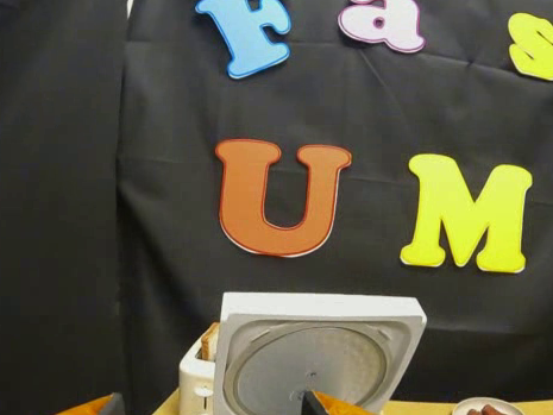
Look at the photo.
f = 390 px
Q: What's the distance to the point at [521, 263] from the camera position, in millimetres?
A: It's 815 mm away.
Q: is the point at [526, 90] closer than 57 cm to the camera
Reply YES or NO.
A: NO.
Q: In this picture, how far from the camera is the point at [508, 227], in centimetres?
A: That's 82.6 cm.
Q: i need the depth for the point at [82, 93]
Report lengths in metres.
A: 0.729 m or so.
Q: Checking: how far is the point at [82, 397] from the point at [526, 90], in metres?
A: Roughly 1.441 m in a straight line.
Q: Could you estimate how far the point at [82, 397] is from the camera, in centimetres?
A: I'd say 72.8 cm.
